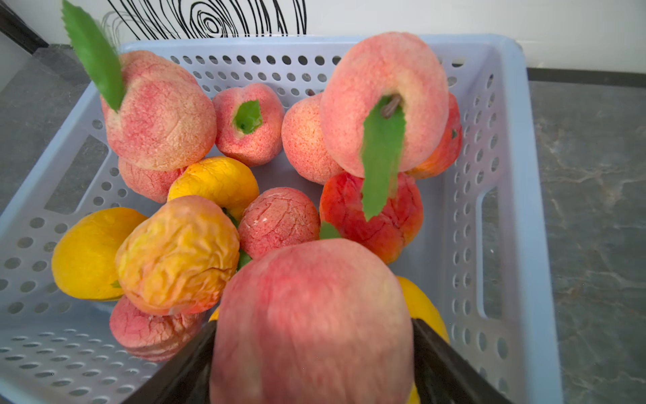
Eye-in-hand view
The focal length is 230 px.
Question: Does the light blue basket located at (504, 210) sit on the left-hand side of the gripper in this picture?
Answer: no

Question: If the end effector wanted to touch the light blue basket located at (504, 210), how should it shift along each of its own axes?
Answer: The fingertips will meet the light blue basket located at (504, 210) after a gripper-frame move of 9.5 centimeters to the right, 3.2 centimeters up and 4.0 centimeters forward.

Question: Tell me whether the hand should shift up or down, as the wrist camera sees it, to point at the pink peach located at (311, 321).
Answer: In the wrist camera frame, the gripper points at the pink peach located at (311, 321) by going up.

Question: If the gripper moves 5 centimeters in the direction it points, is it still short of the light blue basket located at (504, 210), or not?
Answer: no

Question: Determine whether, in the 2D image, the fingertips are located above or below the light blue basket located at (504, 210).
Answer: The fingertips appear below the light blue basket located at (504, 210) in the 2D image.

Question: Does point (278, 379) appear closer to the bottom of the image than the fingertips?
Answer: Yes.

